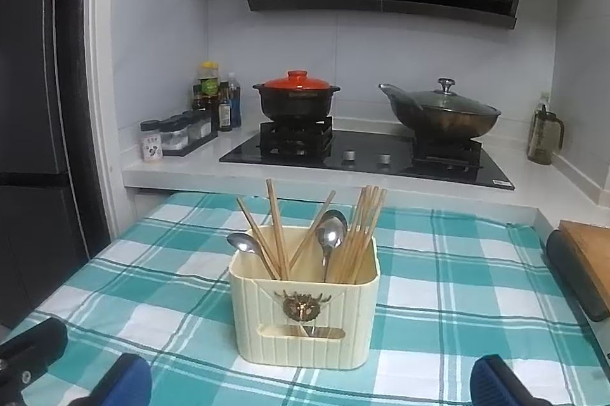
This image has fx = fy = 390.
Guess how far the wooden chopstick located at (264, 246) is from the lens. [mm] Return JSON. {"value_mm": 474}
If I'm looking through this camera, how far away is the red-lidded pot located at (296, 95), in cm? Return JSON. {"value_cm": 96.9}
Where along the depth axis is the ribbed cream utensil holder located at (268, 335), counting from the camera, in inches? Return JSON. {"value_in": 16.4}
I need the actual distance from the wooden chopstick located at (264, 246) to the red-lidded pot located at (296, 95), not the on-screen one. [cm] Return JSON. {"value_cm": 62.8}
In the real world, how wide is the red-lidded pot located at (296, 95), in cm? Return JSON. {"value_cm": 19.7}
